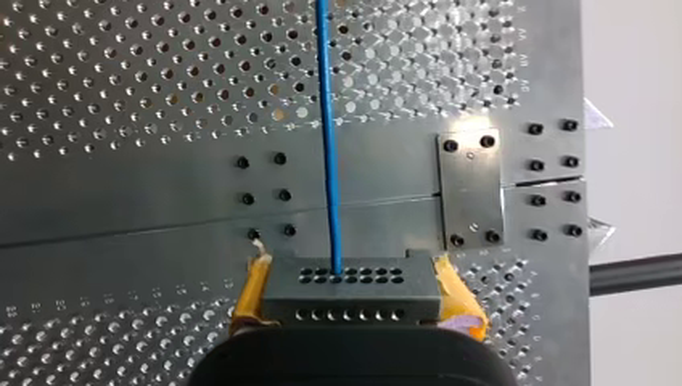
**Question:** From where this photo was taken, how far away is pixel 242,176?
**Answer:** approximately 394 mm

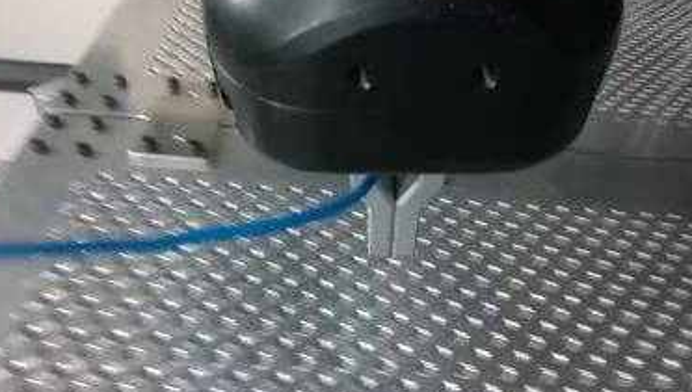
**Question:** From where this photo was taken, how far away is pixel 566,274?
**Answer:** approximately 336 mm

